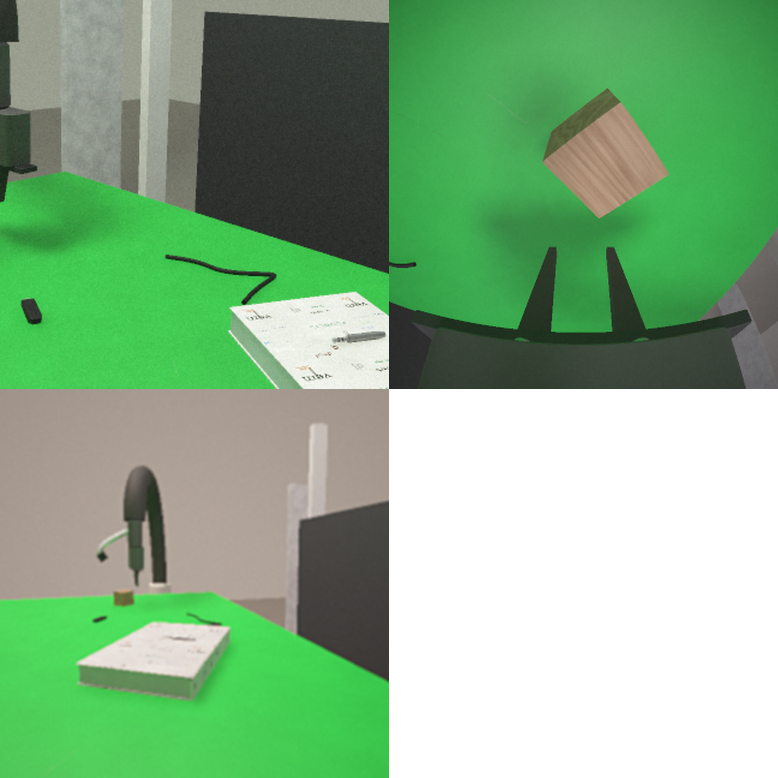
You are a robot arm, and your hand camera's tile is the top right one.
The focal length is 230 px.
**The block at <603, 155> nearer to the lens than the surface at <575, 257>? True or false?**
True.

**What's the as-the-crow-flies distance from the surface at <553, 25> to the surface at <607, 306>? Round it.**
26 cm.

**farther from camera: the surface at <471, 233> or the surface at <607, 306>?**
The surface at <607, 306>.

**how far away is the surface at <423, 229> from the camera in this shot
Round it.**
17 cm.

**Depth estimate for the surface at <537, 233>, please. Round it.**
17 cm.

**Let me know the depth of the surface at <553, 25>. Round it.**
9 cm.

